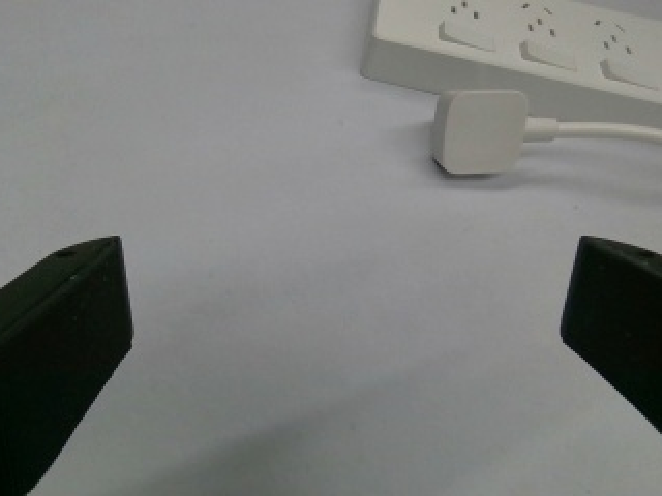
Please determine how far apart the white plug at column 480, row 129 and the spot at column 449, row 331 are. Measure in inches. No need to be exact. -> 4
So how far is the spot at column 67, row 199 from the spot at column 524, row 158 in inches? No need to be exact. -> 8
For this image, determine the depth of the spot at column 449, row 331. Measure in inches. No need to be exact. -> 7
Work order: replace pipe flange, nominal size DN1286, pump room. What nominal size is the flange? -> DN1286
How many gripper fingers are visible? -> There are two gripper fingers visible.
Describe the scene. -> A white power strip lies at the top right of a pale, plain surface, with a white plug and its cable just in front of it. Two dark gripper fingers reach in from the left and right edges. The middle of the surface between them is empty.
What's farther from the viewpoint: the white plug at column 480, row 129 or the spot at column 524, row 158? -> spot at column 524, row 158
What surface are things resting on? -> A plain, pale grey-white surface
